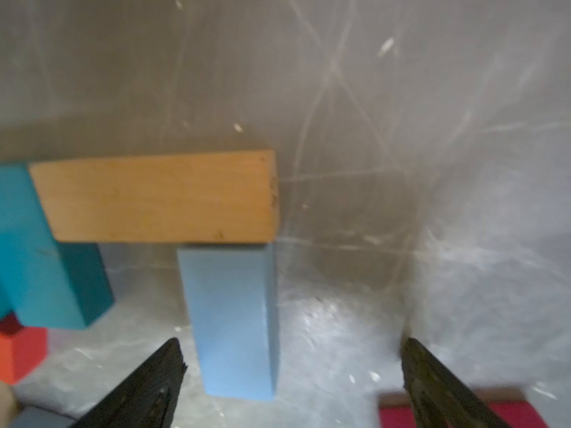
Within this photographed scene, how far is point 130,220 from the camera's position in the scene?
0.078m

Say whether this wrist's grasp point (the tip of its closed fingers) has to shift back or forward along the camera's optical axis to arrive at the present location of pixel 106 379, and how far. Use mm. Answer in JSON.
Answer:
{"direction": "forward", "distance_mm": 30}

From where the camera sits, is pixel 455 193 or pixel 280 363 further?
pixel 280 363

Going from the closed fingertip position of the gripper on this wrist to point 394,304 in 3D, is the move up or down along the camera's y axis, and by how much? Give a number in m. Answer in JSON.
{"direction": "up", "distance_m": 0.018}

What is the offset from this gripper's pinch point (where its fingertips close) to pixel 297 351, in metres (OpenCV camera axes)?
(0.006, 0.006, 0.011)

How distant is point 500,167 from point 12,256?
169 millimetres

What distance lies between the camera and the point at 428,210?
0.265 feet

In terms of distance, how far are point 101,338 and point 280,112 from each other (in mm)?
131

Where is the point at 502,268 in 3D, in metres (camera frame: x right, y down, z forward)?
(0.075, 0.018, 0.084)

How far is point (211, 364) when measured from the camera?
9.4cm

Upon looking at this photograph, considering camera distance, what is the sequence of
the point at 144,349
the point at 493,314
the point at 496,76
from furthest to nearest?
the point at 144,349 → the point at 493,314 → the point at 496,76

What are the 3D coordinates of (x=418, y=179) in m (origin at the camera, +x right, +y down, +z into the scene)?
(0.043, -0.010, 0.078)

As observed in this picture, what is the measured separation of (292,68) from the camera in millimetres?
71

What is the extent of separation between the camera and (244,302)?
0.275ft

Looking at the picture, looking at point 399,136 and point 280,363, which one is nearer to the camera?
point 399,136

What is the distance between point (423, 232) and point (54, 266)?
0.132 m

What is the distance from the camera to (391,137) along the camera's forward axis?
75 mm

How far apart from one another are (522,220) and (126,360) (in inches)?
6.90

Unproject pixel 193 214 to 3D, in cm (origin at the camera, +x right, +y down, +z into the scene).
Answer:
(-2.9, 0.0, 7.5)

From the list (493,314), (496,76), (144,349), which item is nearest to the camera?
(496,76)

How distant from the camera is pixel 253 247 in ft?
0.254

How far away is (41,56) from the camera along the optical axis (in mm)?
77

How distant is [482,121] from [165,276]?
0.123 meters

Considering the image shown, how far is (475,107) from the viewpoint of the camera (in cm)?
7.0

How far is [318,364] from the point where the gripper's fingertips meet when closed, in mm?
23

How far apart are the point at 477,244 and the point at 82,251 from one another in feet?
0.476
